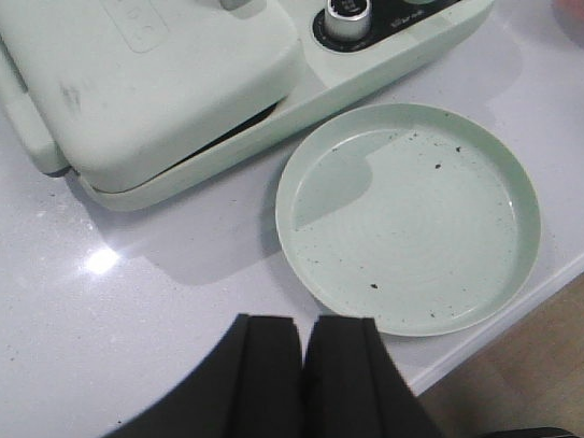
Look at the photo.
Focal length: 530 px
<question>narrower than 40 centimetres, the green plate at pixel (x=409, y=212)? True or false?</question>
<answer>True.</answer>
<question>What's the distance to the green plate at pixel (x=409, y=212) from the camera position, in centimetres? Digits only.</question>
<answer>38.7</answer>
